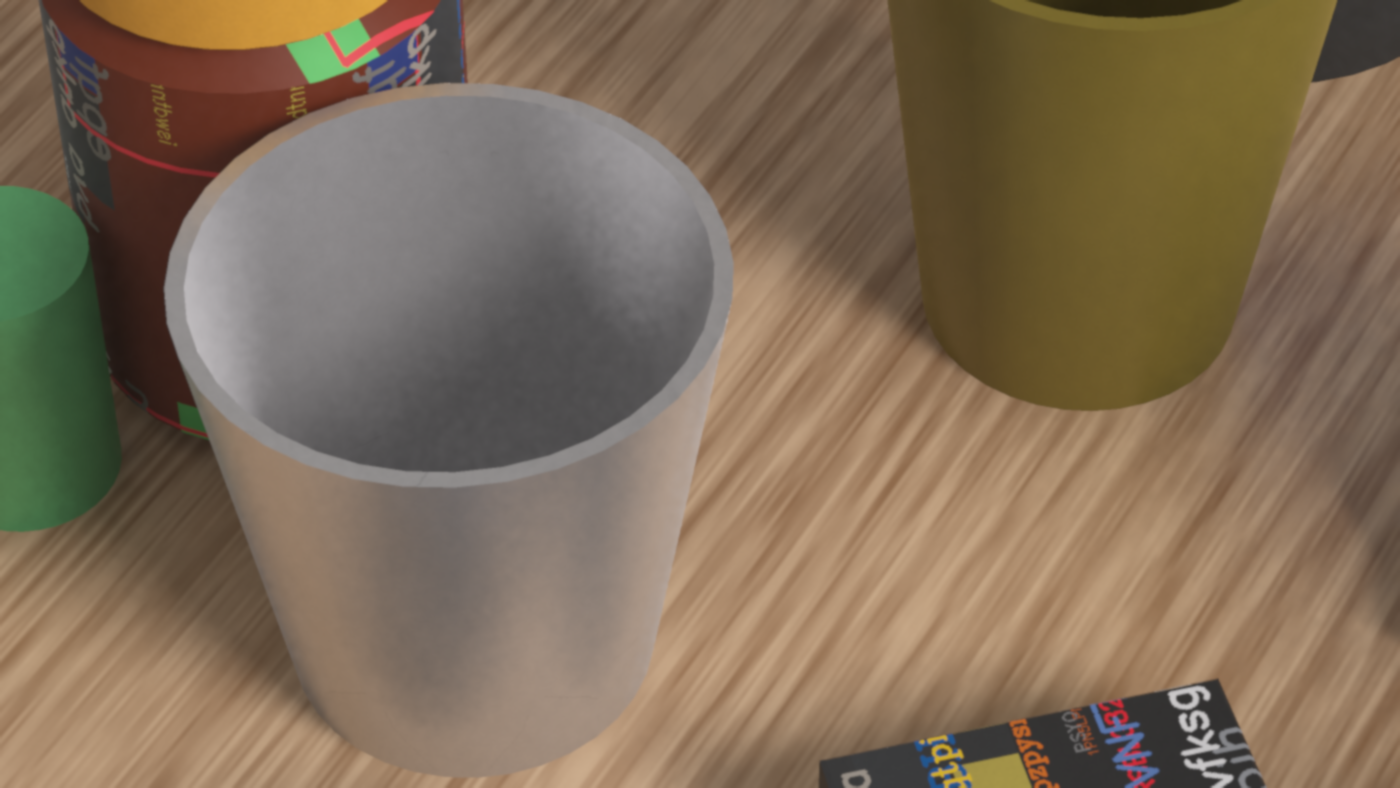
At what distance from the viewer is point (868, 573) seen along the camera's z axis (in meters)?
0.694

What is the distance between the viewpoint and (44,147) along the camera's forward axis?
768 millimetres

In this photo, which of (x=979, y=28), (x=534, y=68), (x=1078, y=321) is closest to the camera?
(x=979, y=28)

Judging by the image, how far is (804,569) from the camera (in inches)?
27.37

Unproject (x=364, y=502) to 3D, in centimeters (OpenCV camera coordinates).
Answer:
(-5.0, 1.6, 59.8)

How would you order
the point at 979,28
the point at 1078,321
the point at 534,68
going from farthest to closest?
the point at 534,68
the point at 1078,321
the point at 979,28

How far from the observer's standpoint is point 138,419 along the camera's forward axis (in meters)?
0.720

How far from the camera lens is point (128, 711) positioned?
2.211 ft

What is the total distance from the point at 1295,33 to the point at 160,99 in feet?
0.606

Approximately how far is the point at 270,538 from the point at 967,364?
0.155 m

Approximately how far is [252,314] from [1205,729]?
16.7cm

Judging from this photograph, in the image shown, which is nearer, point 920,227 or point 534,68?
point 920,227

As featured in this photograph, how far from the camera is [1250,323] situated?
735 mm

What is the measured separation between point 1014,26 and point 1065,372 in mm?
89

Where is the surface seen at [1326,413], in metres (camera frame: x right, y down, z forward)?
(0.112, 0.004, 0.720)

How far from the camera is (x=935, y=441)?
71.6cm

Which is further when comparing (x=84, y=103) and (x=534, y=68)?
(x=534, y=68)

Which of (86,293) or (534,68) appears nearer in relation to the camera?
(86,293)

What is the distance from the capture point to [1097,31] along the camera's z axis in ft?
2.094

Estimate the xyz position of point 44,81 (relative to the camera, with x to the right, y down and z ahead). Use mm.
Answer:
(-127, -61, 781)

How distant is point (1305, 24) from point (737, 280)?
0.133 metres

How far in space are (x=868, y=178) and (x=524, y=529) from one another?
7.02 inches

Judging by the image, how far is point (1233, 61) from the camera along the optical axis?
25.55 inches
